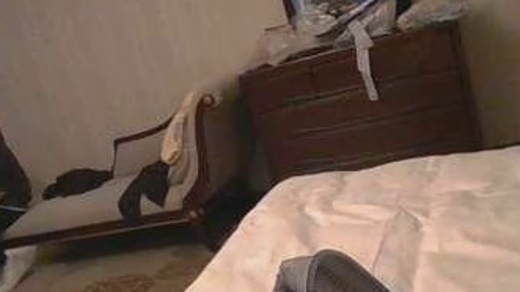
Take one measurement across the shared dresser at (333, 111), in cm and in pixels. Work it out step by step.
Real size ≈ 114.9 cm
Endpoints: (255, 127), (468, 84)
Apparent size = √((468 − 255)² + (127 − 84)²) = 217 px
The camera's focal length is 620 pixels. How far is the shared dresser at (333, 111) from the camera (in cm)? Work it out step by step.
Distance = focal length × real size ÷ apparent size = 620 × 114.9 ÷ 217 = 328.3 cm
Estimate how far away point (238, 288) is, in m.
1.22
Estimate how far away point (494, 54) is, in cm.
343.7
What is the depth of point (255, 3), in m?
3.76
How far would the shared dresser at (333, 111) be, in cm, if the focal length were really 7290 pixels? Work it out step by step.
Distance = focal length × real size ÷ apparent size = 7290 × 114.9 ÷ 217 = 3860.0 cm
